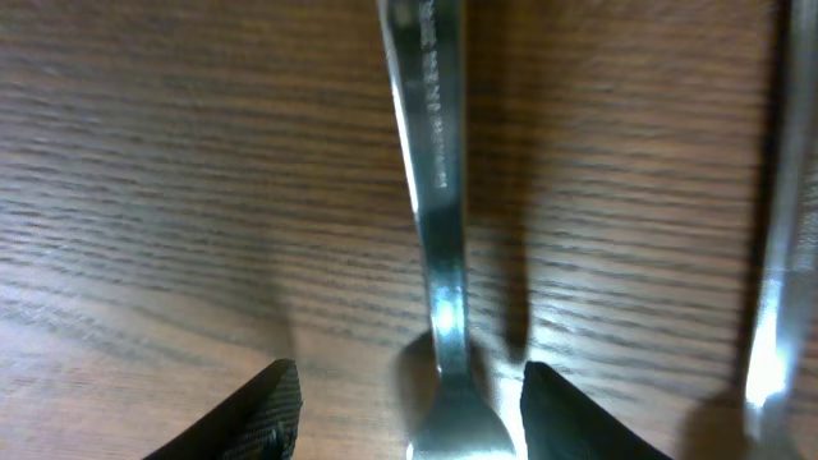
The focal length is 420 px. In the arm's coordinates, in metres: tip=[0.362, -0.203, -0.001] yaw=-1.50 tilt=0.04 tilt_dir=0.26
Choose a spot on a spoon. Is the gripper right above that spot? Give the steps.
Spoon: pixel (462, 433)
Going straight down, the gripper lands at: (404, 358)
Offset right in the picture ~ 0.015 m
Offset up in the picture ~ -0.019 m
Picture right, in the arm's axes = (cos(yaw), sin(yaw)) = (cos(-1.50), sin(-1.50)) = (0.071, -0.997)
Picture up, in the arm's axes = (-sin(yaw), cos(yaw)) = (0.997, 0.071)
Move = offset right * picture right + offset up * picture up = 0.015 * (0.071, -0.997) + (-0.019) * (0.997, 0.071) = (-0.018, -0.016) m
Target = tip + move = (0.362, -0.203) + (-0.018, -0.016) = (0.344, -0.219) m
Length of the move = sqrt((-0.018)**2 + (-0.016)**2) = 0.024 m
Lined up (within 0.02 m)? 0.024 >= 0.02, so no
